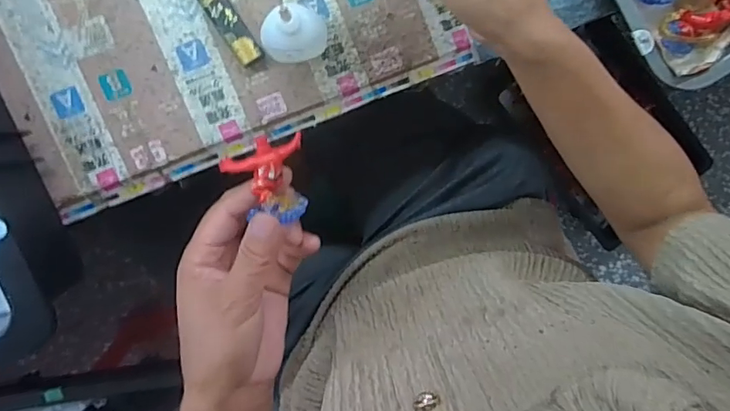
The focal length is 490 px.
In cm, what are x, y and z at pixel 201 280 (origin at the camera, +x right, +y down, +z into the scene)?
(-9.7, 4.4, 30.4)

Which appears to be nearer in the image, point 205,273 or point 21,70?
point 205,273

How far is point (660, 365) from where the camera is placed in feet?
0.785

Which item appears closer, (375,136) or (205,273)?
(205,273)

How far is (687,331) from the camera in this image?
0.838ft

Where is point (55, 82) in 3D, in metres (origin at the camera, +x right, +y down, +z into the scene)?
(-0.223, -0.090, 0.363)

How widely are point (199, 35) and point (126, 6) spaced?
0.054 metres

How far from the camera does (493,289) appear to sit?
34.2cm

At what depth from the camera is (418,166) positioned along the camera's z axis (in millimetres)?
520

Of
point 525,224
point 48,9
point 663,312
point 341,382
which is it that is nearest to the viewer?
point 663,312

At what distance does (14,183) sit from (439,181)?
1.169 feet

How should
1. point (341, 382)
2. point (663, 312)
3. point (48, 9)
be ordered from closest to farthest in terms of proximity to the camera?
point (663, 312)
point (341, 382)
point (48, 9)

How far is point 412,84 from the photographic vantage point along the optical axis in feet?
1.266

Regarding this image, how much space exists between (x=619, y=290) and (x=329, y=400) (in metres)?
0.193

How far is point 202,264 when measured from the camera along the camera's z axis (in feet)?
1.010

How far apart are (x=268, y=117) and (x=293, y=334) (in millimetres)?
246

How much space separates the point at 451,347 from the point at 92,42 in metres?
0.330

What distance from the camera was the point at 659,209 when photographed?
36.0 cm

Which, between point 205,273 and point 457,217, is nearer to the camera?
point 205,273

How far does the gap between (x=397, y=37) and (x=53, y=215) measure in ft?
0.940

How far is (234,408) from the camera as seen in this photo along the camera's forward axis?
31.2cm

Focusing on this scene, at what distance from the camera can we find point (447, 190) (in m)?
0.506

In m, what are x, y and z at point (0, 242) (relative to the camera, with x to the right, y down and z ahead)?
(-0.204, 0.020, 0.289)
